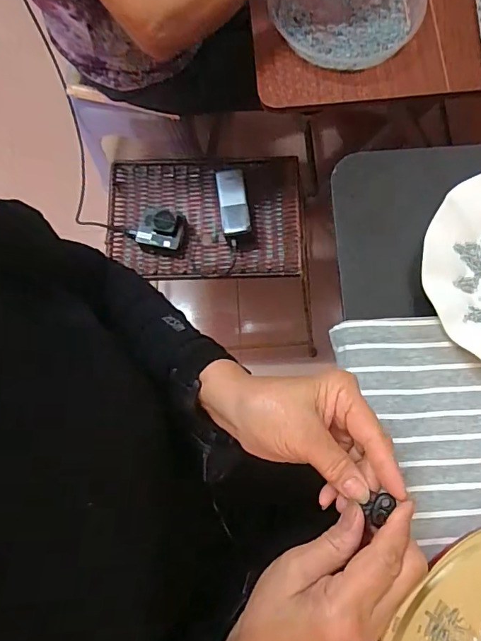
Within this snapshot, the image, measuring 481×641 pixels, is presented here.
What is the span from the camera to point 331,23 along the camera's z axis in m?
0.734

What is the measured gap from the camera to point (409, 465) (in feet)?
1.120

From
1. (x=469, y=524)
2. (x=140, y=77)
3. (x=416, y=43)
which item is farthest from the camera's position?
(x=140, y=77)

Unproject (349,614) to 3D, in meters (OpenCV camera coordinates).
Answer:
(0.060, 0.160, 0.231)

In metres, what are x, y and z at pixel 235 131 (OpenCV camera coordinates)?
(0.002, -0.530, 1.352)

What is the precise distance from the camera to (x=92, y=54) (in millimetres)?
869

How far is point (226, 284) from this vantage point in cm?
89.6

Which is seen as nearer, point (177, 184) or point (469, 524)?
point (469, 524)

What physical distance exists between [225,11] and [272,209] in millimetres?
321

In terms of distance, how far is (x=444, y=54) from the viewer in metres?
0.693

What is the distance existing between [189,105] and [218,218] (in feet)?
0.729

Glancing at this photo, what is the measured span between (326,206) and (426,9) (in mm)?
580

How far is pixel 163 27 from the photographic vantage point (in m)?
0.628

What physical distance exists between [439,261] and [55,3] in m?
0.782

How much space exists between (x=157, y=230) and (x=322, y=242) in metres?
0.553

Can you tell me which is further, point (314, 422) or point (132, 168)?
point (132, 168)

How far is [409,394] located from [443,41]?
2.027ft

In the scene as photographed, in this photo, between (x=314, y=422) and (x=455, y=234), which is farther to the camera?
(x=455, y=234)

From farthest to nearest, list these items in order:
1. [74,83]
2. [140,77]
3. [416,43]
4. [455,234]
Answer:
1. [74,83]
2. [140,77]
3. [416,43]
4. [455,234]

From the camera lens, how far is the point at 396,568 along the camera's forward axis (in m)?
0.246

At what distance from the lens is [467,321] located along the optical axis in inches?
13.94

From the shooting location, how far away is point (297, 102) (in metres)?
0.722

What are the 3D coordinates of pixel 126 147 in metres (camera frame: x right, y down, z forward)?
(-0.246, -0.390, 1.126)
